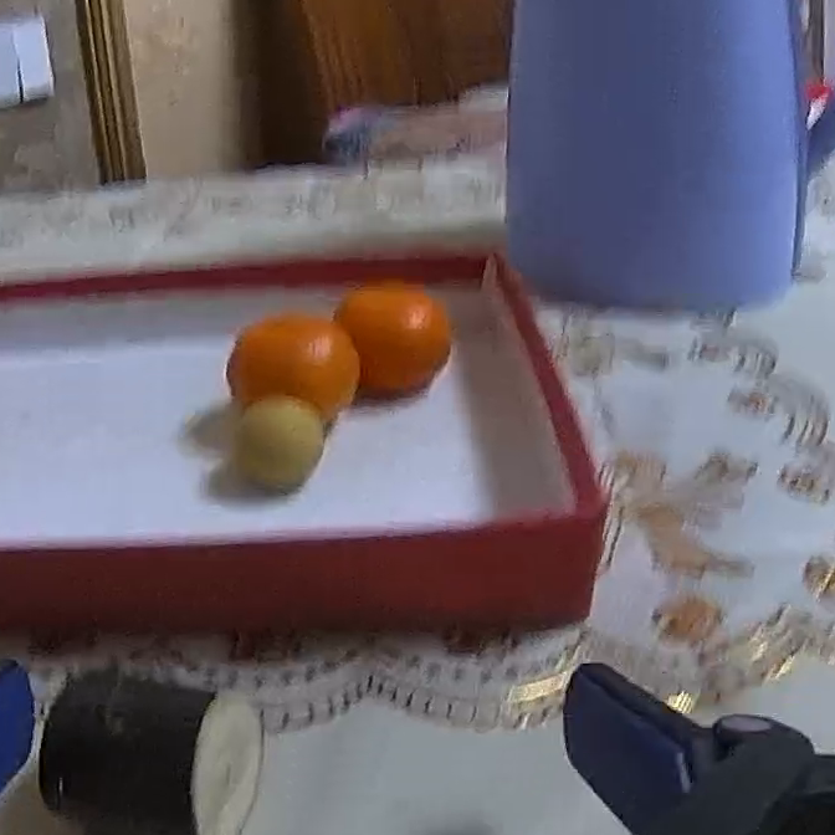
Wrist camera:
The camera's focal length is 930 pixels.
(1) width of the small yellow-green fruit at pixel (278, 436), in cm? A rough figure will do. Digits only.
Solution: 3
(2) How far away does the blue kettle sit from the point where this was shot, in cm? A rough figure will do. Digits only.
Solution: 37
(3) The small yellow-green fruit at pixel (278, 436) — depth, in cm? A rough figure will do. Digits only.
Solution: 27
